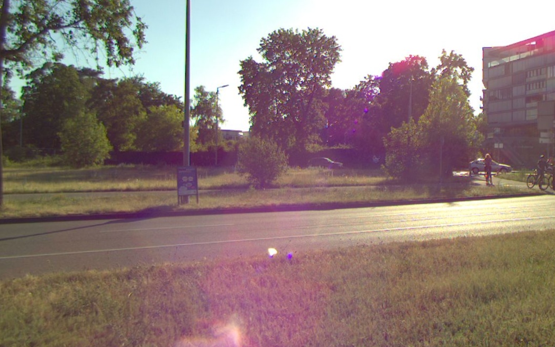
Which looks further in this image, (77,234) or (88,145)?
(88,145)

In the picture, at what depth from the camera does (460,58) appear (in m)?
66.9

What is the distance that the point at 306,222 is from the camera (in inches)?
460

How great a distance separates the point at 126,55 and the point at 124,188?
7.16 metres

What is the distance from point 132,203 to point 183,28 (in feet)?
18.3

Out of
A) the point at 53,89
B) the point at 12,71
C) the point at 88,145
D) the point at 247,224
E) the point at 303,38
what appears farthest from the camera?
the point at 53,89

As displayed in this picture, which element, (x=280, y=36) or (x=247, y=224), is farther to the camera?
(x=280, y=36)

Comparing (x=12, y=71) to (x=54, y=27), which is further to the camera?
(x=12, y=71)

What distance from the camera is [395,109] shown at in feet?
229

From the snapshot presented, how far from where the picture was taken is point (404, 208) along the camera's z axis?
14841mm

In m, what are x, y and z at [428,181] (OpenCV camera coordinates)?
(7.42, 0.41, 24.81)

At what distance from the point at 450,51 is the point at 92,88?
51.1 meters

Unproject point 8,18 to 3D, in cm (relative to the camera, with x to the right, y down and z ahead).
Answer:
(-820, -459, 1696)

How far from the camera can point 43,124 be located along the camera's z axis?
80439mm

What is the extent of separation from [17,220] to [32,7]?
224 inches

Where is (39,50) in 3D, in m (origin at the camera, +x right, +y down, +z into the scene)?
(-7.58, -3.84, 17.71)

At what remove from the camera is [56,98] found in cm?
8362

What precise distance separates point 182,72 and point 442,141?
23.7 m

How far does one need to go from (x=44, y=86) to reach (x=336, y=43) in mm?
44808

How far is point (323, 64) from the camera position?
252 ft

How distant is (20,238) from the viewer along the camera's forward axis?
1010cm

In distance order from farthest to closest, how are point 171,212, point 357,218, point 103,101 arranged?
point 103,101 → point 171,212 → point 357,218

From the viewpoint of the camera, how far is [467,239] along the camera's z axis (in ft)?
23.2
